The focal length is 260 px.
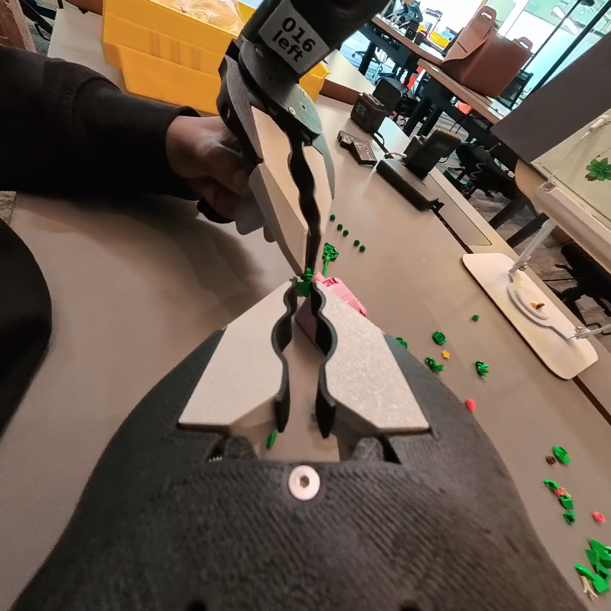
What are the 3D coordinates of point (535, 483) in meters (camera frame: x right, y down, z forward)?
(0.213, 0.165, 0.238)

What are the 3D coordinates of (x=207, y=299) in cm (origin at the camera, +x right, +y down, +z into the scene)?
(-8.6, -0.5, 22.3)

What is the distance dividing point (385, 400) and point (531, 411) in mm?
335

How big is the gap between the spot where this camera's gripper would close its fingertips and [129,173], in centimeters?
20.6

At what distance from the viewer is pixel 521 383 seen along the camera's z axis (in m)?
0.311

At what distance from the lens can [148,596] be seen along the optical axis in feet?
0.123

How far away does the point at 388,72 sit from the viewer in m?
4.115

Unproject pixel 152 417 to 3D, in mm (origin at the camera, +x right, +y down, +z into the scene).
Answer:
(-39, 29, 65)

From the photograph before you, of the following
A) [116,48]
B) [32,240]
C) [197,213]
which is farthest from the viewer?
[116,48]

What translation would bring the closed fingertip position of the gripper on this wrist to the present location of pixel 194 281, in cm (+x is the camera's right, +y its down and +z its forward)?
(-9.9, -0.7, 7.6)

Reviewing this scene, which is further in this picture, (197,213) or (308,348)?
(197,213)

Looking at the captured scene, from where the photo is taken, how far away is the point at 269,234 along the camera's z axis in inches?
7.80

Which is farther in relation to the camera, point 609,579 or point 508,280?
point 508,280

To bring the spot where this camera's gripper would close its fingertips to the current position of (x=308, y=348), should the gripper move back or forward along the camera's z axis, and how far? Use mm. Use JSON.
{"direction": "forward", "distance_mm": 79}

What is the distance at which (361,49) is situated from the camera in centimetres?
453.5

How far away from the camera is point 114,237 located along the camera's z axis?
0.224 m

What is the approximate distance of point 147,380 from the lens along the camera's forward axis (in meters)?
0.174

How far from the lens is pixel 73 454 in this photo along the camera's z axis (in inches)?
5.56

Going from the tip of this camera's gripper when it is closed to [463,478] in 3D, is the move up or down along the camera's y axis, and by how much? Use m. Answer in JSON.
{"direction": "down", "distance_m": 0.051}

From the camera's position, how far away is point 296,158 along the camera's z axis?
0.174m

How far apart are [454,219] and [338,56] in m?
0.809

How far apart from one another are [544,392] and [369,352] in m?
0.372

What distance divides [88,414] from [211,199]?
0.171 metres

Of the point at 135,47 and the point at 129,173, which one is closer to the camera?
the point at 129,173

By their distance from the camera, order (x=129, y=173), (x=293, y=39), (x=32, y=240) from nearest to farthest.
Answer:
(x=293, y=39)
(x=32, y=240)
(x=129, y=173)

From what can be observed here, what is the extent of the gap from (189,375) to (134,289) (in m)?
0.166

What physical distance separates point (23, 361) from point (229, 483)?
6.99 inches
